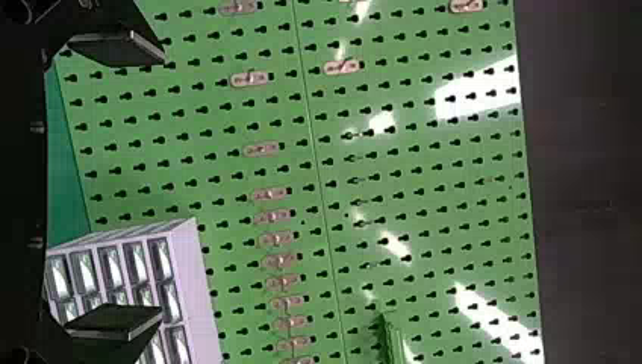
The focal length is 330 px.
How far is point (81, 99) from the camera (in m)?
0.68
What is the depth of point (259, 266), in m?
0.73
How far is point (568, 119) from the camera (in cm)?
178.7
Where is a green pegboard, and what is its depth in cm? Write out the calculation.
Position in the image: (397, 163)
Opposite edges: (82, 181), (526, 181)
Size in the image = 526 − 82 = 444 px
True size ≈ 99.3 cm
Depth = focal length × true size ÷ size in the image = 330 × 99.3 ÷ 444 = 73.8 cm
